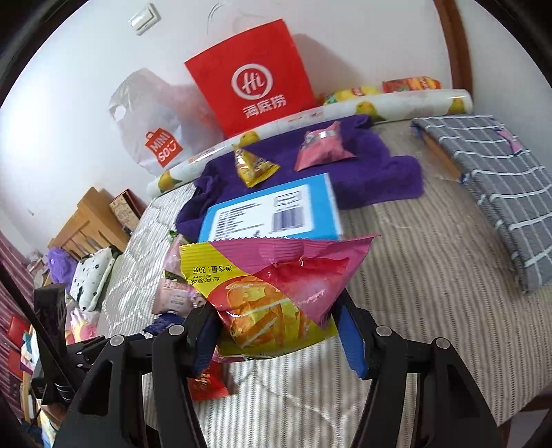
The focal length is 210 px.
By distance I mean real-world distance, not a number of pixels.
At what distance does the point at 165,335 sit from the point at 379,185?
0.834 ft

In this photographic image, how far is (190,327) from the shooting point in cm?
7.7

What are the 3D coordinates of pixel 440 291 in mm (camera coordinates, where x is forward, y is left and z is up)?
(154, -151, -54)

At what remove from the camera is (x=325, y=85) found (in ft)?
1.492

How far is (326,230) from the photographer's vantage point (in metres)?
0.179

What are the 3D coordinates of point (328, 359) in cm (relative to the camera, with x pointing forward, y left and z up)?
(16.0, -4.2, -11.0)

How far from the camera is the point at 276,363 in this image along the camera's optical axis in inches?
6.80

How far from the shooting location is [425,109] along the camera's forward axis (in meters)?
0.316

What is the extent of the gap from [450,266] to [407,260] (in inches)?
1.93

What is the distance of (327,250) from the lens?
10.5 centimetres

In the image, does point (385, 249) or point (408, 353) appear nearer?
point (408, 353)

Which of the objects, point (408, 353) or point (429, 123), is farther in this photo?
point (429, 123)

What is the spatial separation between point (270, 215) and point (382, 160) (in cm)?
17.0

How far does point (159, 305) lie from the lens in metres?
0.229

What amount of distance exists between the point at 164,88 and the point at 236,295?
0.521 metres

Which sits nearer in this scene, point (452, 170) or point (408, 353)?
point (408, 353)

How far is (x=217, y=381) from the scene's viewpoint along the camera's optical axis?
6.40 inches
